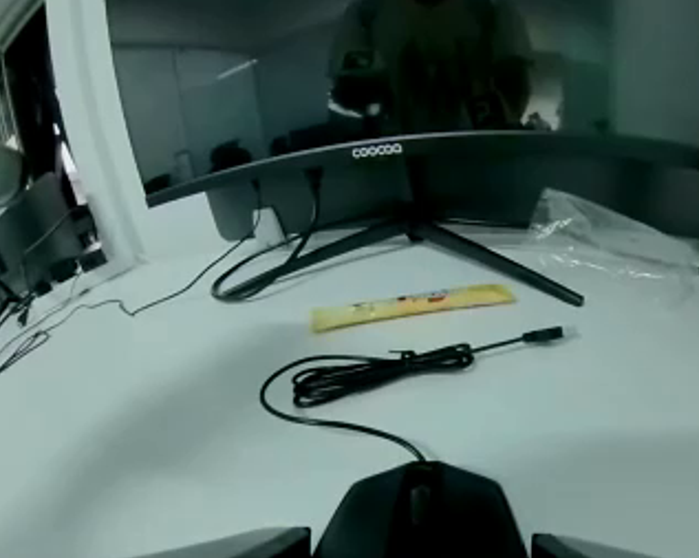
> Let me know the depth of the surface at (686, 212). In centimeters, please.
Roughly 26.6 centimeters
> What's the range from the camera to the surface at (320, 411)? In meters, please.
Roughly 0.164 meters
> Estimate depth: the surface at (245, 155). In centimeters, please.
Roughly 34.2 centimeters
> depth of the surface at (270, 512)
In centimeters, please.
Roughly 11.5 centimeters
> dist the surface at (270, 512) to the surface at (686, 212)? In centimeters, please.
Roughly 47.0 centimeters
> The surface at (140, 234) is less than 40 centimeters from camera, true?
No
